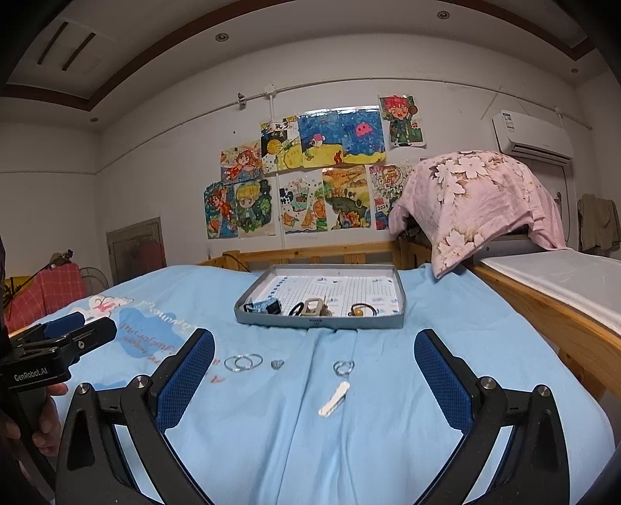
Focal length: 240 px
How far from point (x=426, y=345) is the blue bed cover at (x=388, y=447)? Tell me briefly.
Straight line: 146 mm.
distance camera the blue clip at (x=265, y=306)
Tell me briefly.
466 mm or so.
How far from the shallow grey cardboard tray at (x=320, y=323) is the blue clip at (x=265, y=306)? Answer in a sentence.
It comes to 117 mm.
is the blue bed cover at (x=388, y=447) behind the yellow bead at (x=359, y=311) depth-wise
No
Checking: how far is the shallow grey cardboard tray at (x=320, y=323) from my camera right now? Tell me briefly.
432 mm from the camera.
The white hair clip at (x=334, y=399) and point (x=241, y=303): which is further from the camera? Answer in a sentence.
Point (x=241, y=303) is the farther one.
Which of point (x=356, y=285) and point (x=336, y=452) is the camera farther from? Tell me briefly.
Point (x=356, y=285).
point (x=349, y=418) vs point (x=426, y=345), which is further away
Tell me briefly.
point (x=349, y=418)
